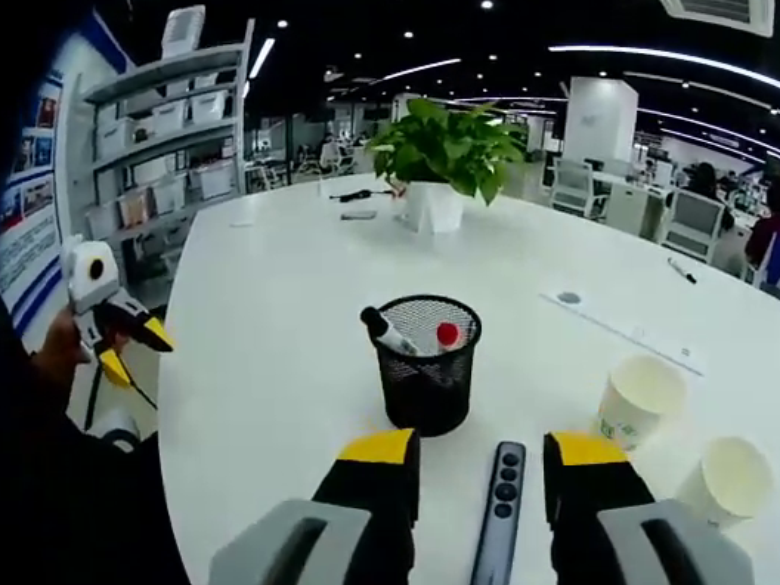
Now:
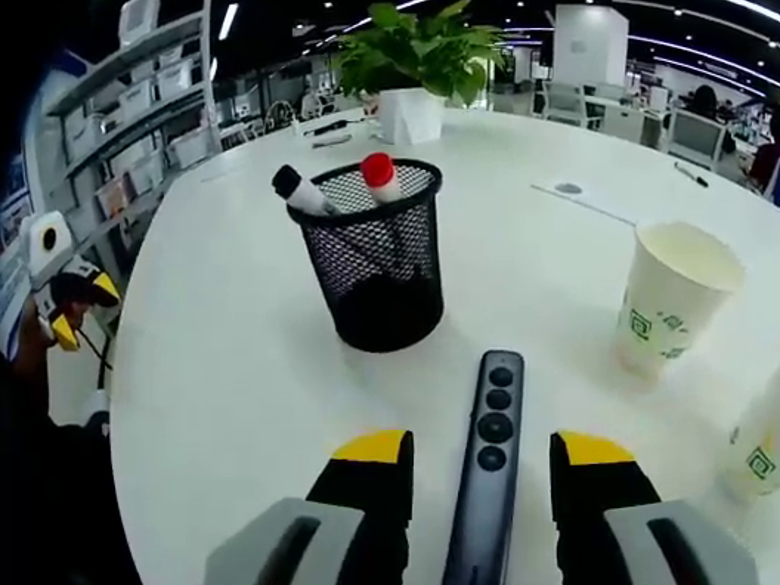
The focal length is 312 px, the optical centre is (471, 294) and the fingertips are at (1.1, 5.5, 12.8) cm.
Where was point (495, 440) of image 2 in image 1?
[505, 499]
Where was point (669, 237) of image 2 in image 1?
[631, 373]
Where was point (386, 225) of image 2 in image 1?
[442, 362]
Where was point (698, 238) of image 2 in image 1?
[654, 371]
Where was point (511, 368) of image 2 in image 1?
[517, 454]
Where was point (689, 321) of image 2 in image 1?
[639, 429]
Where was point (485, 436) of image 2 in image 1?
[499, 497]
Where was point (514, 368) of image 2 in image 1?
[519, 454]
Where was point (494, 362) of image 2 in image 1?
[505, 450]
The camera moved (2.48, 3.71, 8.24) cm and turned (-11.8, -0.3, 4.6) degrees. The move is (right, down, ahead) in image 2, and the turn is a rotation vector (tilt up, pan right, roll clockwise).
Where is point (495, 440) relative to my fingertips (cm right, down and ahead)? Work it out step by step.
Match in image 1: (505, 499)
Lens distortion: too large to triangulate
Depth ≈ 13.5 cm
Right of the camera ≈ 1.1 cm
Down from the camera ≈ 6.8 cm
Offset = (right, down, depth) − fingertips = (1.1, 6.8, 13.5) − (1.1, 5.5, 12.8) = (0.0, 1.3, 0.7) cm
Between the fingers? maybe
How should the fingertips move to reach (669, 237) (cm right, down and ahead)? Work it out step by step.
Match in image 1: (631, 373)
Lens distortion: too large to triangulate
Depth ≈ 15.0 cm
Right of the camera ≈ 11.3 cm
Down from the camera ≈ -3.3 cm
Offset = (right, down, depth) − fingertips = (11.3, -3.3, 15.0) − (1.1, 5.5, 12.8) = (10.2, -8.8, 2.2) cm
Between the fingers? no
